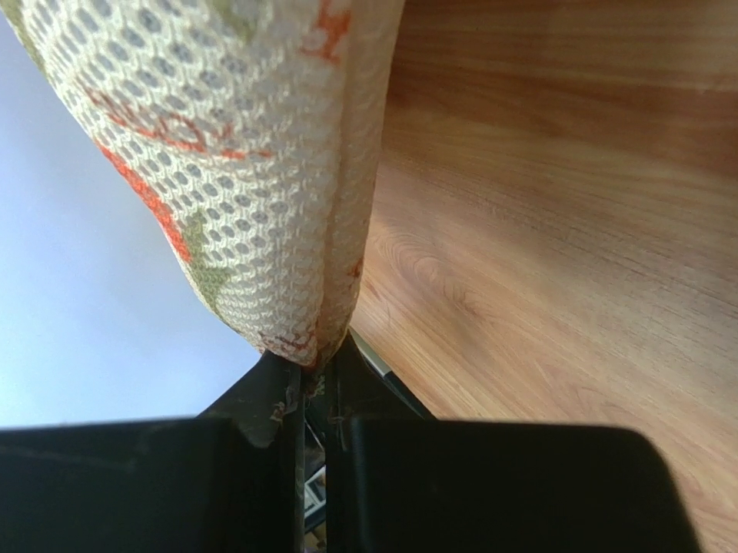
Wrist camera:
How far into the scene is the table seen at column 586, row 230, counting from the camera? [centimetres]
11.7 centimetres
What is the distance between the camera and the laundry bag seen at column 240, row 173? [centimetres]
7.3 centimetres
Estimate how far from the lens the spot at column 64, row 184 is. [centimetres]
56.6 centimetres
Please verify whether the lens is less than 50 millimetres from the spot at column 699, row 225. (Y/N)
N
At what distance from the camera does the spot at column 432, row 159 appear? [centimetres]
16.0 centimetres
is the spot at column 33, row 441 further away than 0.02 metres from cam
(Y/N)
Y
